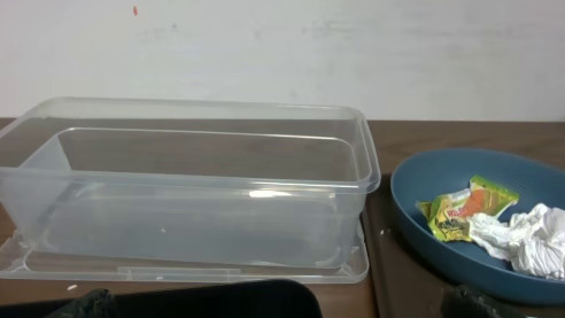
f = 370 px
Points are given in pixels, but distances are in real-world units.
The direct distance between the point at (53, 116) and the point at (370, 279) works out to 348 mm.
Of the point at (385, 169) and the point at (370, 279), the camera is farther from the point at (385, 169).
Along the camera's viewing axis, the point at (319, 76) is 592 mm out.
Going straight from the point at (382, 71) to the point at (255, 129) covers 293 mm.
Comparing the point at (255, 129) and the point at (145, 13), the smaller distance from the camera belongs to the point at (255, 129).
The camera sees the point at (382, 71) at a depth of 590 mm.
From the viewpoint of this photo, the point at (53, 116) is 378 mm away.
